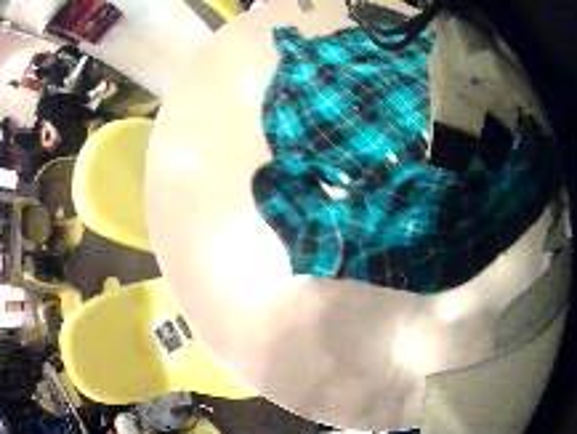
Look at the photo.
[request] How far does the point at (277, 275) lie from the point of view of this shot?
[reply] Along the camera's viewing axis, the point at (277, 275) is 26.0 cm out.
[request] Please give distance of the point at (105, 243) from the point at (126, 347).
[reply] The 3D distance between the point at (105, 243) and the point at (126, 347) comes to 162.4 cm.
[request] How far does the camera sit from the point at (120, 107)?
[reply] The point at (120, 107) sits 133.9 cm from the camera.
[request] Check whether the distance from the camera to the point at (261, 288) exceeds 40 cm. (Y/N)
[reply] N
